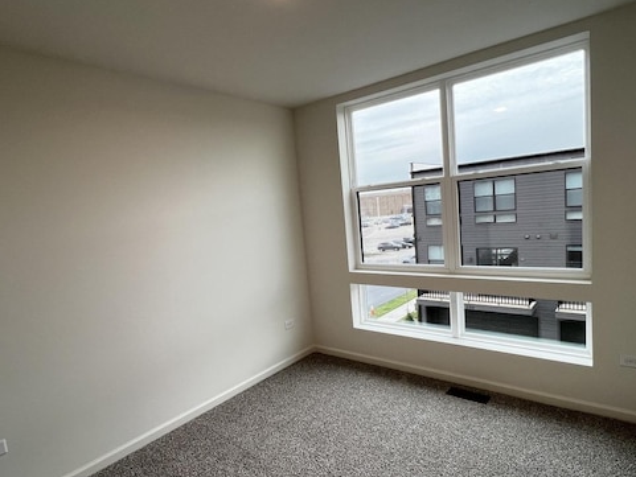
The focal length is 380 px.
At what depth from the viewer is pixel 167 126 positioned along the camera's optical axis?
2.89 meters

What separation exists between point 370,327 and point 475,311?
1.03 meters

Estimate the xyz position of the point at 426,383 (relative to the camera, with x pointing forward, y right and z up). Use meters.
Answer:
(3.29, 0.93, -1.25)

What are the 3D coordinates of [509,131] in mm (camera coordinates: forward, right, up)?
(2954, 1439, 802)

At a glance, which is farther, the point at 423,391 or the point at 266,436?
the point at 423,391

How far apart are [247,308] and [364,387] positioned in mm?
1242

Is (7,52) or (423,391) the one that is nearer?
(7,52)

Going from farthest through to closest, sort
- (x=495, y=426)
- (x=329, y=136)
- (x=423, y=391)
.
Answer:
(x=329, y=136) → (x=423, y=391) → (x=495, y=426)

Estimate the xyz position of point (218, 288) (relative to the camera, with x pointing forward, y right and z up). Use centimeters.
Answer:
(323, -85, -43)

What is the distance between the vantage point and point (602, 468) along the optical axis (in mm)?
2135

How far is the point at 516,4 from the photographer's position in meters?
2.22

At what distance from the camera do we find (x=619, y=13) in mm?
2376

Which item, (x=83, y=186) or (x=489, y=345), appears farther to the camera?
(x=489, y=345)

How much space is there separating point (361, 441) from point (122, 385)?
1.68m

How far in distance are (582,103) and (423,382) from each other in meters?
2.42

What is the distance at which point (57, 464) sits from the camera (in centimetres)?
225

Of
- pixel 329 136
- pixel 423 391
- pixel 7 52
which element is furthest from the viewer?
pixel 329 136

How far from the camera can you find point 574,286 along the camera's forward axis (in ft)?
8.76

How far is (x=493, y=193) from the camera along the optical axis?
3083 mm

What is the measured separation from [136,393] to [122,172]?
156cm

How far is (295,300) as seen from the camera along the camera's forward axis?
4.00m

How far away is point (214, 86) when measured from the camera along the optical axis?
3112 mm

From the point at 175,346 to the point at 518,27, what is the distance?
325cm
